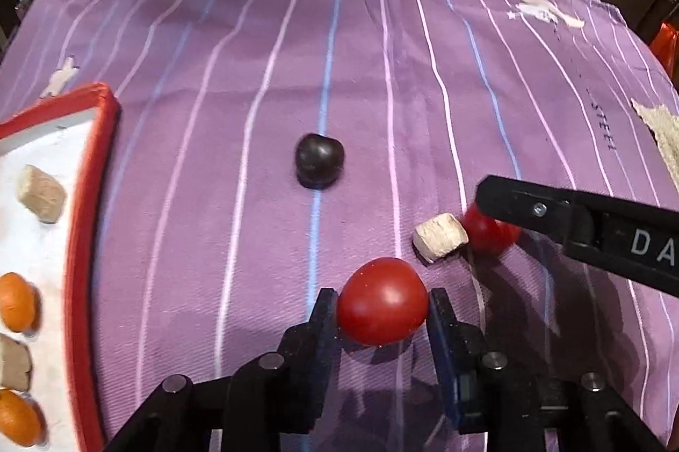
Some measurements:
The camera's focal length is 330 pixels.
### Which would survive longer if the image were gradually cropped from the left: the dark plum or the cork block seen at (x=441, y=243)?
The cork block.

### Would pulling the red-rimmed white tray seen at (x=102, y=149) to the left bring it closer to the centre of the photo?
No.

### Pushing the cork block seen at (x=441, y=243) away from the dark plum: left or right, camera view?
Right.

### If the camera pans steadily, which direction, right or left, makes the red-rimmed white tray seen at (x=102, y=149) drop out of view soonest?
Right.

